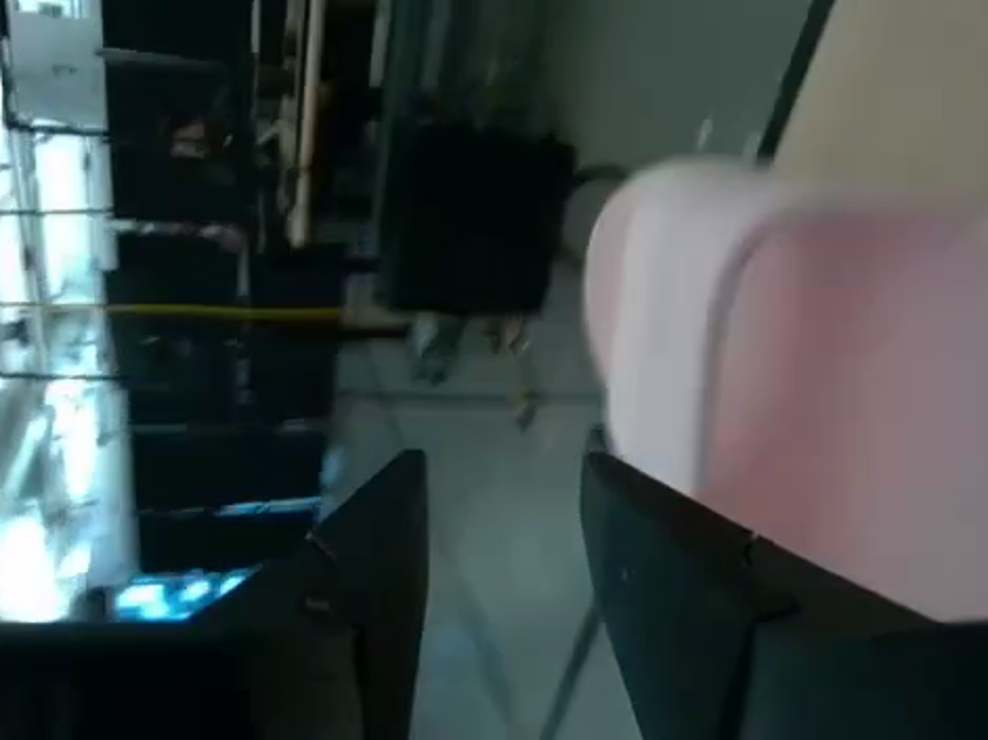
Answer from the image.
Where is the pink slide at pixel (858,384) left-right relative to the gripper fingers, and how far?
Right 7.8 cm.
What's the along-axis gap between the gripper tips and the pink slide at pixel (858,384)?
3.7 cm.
